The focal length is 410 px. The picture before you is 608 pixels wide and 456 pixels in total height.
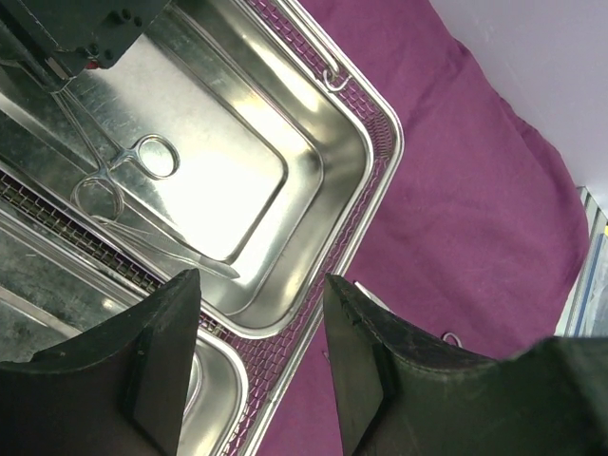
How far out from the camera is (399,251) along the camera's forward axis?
36.0 centimetres

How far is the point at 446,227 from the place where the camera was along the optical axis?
0.398 metres

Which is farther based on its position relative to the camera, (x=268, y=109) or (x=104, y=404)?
(x=268, y=109)

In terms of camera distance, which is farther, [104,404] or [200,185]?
[200,185]

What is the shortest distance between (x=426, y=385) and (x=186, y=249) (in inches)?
8.25

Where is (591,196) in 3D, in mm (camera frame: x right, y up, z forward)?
(383, 43, 583)

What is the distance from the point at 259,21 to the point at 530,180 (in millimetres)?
388

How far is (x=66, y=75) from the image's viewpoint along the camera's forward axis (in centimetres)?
13.7

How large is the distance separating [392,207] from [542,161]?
0.277 meters

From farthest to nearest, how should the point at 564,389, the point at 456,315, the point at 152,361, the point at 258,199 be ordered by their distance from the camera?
the point at 456,315
the point at 258,199
the point at 152,361
the point at 564,389

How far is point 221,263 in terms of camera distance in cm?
25.9

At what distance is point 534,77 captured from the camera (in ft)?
1.589

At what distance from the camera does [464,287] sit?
0.405 m

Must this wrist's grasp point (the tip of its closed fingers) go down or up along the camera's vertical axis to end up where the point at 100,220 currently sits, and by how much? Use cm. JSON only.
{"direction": "up", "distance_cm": 2.3}

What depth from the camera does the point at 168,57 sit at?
25.0 cm

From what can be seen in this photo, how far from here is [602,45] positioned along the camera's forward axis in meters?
0.431

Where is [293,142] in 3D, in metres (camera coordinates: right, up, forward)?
(-0.009, 0.062, 0.299)

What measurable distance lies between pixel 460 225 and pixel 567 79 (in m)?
0.218

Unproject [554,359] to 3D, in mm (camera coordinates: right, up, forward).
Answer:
(21, -11, 37)

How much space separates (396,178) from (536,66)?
0.244 meters

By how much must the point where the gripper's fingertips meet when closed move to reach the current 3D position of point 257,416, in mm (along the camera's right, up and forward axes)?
(-6, -74, 51)

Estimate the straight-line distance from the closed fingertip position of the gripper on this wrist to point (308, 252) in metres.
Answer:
0.121

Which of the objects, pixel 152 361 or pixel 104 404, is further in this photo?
pixel 152 361

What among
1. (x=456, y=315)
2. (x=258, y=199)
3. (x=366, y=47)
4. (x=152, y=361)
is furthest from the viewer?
(x=456, y=315)

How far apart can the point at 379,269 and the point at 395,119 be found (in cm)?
12.6

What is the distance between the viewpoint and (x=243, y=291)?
0.874ft

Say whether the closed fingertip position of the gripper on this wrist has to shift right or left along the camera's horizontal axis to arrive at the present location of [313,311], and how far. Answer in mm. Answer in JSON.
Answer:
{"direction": "right", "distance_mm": 21}
